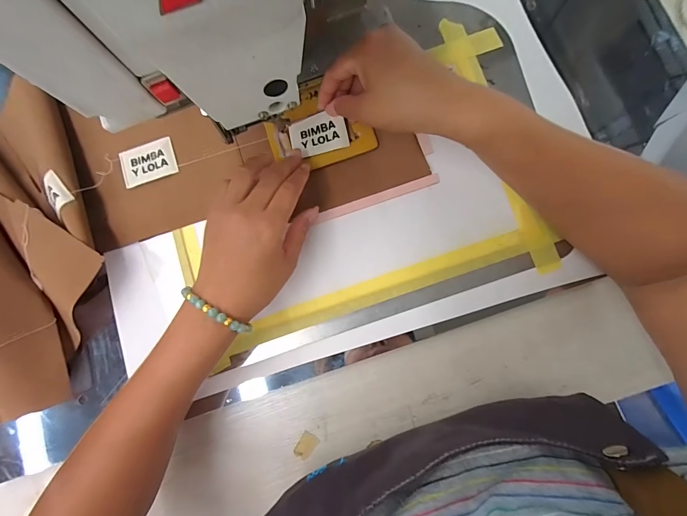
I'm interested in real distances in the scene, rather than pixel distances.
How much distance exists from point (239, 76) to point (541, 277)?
309mm

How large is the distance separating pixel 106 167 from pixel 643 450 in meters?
0.490

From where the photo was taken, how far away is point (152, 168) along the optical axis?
1.129ft

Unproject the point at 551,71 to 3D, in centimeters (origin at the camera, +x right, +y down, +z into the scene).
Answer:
(21.4, -19.2, 33.3)

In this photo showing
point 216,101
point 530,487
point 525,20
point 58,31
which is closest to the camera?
point 58,31

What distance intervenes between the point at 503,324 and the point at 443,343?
0.062 meters

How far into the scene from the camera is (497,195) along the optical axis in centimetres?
32.3

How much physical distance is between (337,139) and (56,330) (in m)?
0.337

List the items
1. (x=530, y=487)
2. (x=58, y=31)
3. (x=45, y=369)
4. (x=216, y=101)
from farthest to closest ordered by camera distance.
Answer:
(x=45, y=369) > (x=216, y=101) > (x=530, y=487) > (x=58, y=31)

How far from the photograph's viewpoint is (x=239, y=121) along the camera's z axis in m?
0.257

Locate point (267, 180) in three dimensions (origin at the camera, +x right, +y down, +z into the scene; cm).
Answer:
(-6.7, -6.8, 28.2)

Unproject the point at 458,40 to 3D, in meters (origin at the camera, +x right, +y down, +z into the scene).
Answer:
(0.122, -0.233, 0.345)

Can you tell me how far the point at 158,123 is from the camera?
353 millimetres

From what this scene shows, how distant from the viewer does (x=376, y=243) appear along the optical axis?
0.321 meters

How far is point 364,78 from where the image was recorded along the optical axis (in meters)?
0.264

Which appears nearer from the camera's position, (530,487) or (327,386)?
(530,487)

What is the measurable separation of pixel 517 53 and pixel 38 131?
1.685 ft

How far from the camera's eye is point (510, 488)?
0.183 meters

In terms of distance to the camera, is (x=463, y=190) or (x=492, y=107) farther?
(x=463, y=190)

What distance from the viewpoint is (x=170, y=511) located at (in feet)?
1.072

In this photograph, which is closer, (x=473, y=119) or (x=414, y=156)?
(x=473, y=119)

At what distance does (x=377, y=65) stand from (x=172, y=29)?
0.150 m

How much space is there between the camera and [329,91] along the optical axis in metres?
0.302
